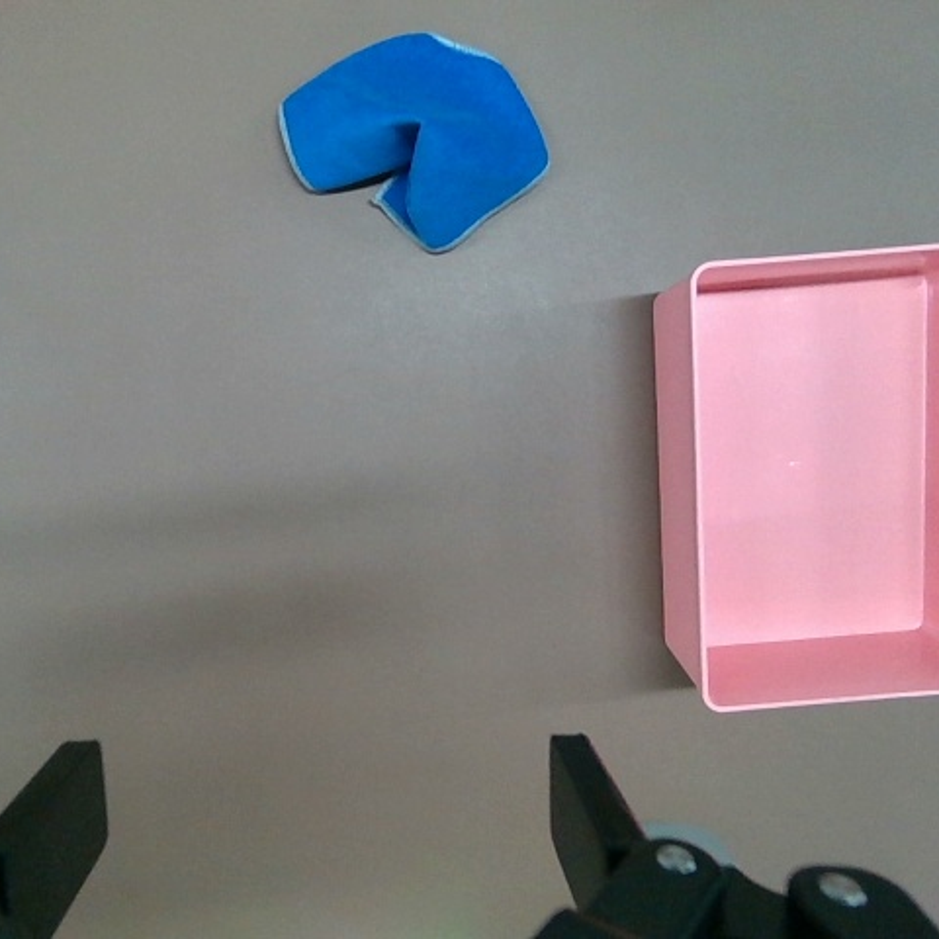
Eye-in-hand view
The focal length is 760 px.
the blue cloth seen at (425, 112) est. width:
5.8 in.
